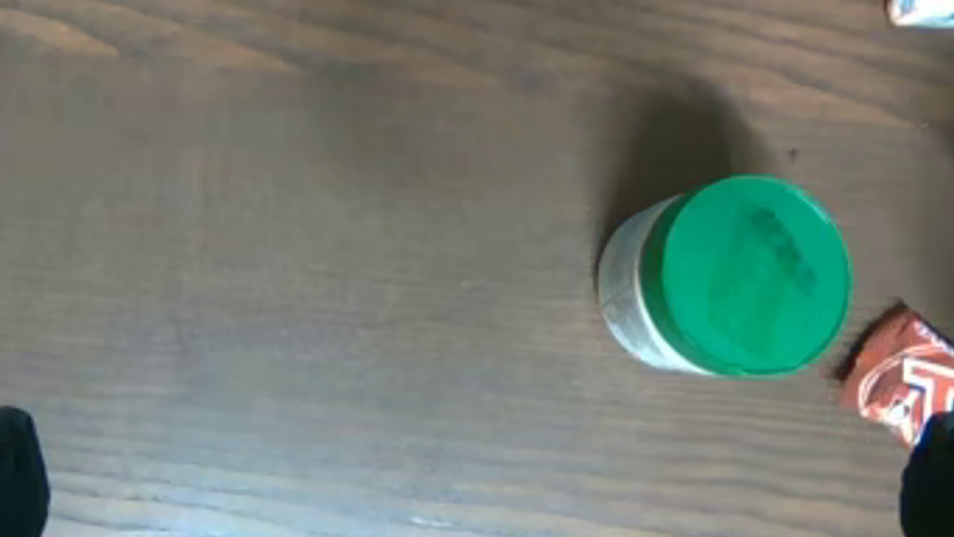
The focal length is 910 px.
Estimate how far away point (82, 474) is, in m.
0.33
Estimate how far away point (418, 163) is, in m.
0.38
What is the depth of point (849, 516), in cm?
36.9
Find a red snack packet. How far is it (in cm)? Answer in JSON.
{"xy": [919, 378], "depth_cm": 36.1}
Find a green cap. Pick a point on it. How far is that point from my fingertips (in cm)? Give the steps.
Where the fingertips would meet: pixel (460, 462), depth: about 9.5 cm
Green cap: pixel (745, 253), depth: about 29.4 cm
Ahead = object depth - fingertip depth = 29.4 - 9.5 = 19.9 cm
Right of the fingertips: about 9.0 cm
Down from the fingertips: about 0.3 cm
Distance = sqrt(ahead^2 + right^2 + down^2) = sqrt(19.9^2 + 9.0^2 + 0.3^2) = 21.8 cm
